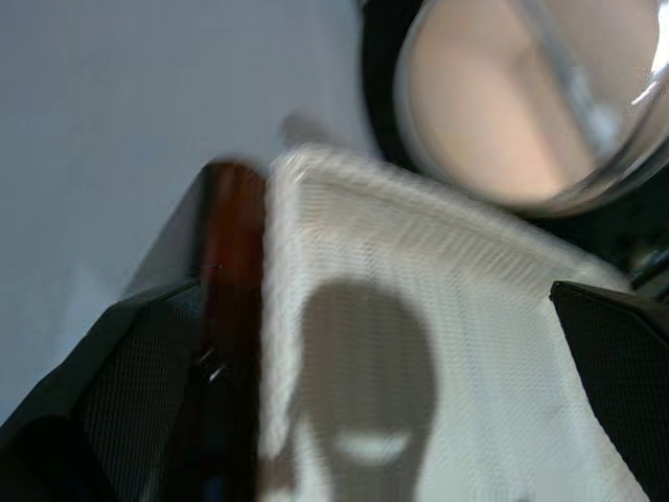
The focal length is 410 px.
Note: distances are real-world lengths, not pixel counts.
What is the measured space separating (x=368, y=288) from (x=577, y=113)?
0.275m

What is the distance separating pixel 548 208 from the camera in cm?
45.3

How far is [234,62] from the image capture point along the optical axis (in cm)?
86.5

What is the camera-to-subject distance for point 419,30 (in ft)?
1.397

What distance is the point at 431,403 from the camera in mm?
333

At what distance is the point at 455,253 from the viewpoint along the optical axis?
379mm

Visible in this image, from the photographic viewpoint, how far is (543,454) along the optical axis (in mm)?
380

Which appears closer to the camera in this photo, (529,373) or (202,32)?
(529,373)

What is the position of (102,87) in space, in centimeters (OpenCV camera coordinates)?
(-40.2, -28.9, 70.4)

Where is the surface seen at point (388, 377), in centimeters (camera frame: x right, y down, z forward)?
(4.2, 9.6, 32.0)

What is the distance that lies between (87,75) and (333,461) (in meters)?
0.750

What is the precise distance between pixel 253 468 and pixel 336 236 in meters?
0.181

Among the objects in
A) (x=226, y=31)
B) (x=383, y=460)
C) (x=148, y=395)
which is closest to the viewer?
(x=148, y=395)

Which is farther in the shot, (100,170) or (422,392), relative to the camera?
(100,170)

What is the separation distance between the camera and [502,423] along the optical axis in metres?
0.367

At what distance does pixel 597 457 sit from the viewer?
42.8 cm

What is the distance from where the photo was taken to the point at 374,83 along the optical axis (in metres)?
0.551

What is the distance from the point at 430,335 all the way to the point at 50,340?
47.7 centimetres

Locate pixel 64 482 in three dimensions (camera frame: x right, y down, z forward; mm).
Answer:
(-40, 34, 60)

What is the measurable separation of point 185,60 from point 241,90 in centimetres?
12.1

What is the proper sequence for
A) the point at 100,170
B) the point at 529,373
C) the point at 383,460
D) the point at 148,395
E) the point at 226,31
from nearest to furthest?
the point at 148,395, the point at 383,460, the point at 529,373, the point at 100,170, the point at 226,31

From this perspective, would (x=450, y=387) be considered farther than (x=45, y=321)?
No

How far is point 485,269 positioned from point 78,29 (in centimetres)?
80.9
